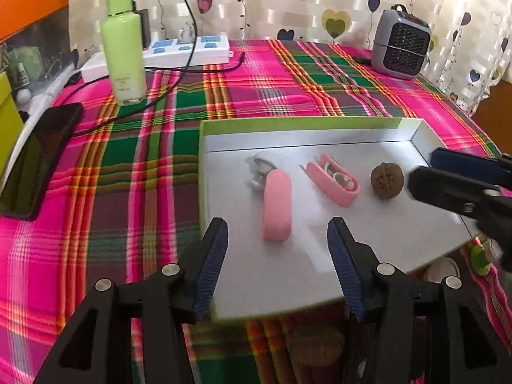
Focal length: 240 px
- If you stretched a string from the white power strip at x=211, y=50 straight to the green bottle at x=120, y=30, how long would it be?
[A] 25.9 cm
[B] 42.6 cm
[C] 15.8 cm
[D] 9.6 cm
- [C] 15.8 cm
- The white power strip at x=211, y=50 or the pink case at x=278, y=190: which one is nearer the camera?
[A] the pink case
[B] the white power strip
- [A] the pink case
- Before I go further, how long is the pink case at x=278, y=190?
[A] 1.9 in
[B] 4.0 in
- [A] 1.9 in
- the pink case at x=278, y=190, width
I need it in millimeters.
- 18 mm
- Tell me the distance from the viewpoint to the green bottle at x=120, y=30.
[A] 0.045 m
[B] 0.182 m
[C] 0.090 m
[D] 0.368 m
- [B] 0.182 m
